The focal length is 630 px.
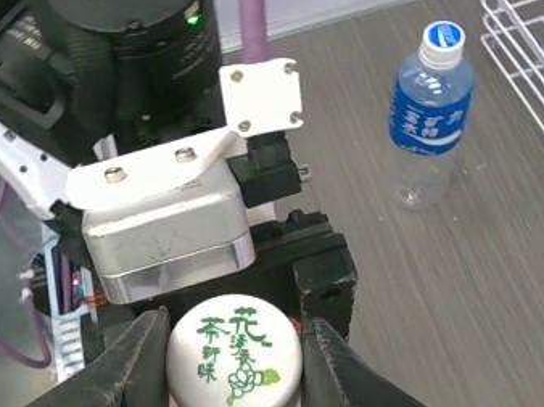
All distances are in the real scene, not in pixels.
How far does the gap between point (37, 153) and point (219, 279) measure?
1.171 ft

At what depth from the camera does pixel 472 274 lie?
1.968ft

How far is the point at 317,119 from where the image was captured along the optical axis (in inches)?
27.75

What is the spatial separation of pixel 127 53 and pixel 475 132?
0.53 metres

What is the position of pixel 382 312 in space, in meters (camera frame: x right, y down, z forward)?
(0.103, 0.103, 0.590)

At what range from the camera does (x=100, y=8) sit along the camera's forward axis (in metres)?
0.21

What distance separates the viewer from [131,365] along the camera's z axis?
0.335ft

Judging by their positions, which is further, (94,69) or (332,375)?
(94,69)

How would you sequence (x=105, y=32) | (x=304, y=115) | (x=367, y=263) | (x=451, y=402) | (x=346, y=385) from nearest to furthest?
(x=346, y=385)
(x=105, y=32)
(x=451, y=402)
(x=367, y=263)
(x=304, y=115)

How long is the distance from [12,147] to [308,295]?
13.67 inches

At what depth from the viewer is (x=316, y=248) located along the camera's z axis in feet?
0.69

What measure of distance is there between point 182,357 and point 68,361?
507 millimetres

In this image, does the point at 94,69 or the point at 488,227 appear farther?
the point at 488,227

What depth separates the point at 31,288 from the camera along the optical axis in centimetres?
63.4

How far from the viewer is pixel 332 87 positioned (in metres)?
0.72

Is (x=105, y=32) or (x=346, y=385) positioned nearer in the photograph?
(x=346, y=385)

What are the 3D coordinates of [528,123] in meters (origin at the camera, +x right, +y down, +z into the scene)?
(0.268, -0.083, 0.675)

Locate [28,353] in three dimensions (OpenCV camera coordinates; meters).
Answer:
(-0.241, 0.148, 0.604)

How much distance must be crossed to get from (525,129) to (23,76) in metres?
0.54

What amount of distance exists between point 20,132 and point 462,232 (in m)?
0.45

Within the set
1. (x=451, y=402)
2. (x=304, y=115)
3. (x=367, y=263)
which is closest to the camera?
(x=451, y=402)

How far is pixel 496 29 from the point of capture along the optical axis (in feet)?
2.40

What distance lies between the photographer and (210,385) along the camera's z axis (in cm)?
12.3
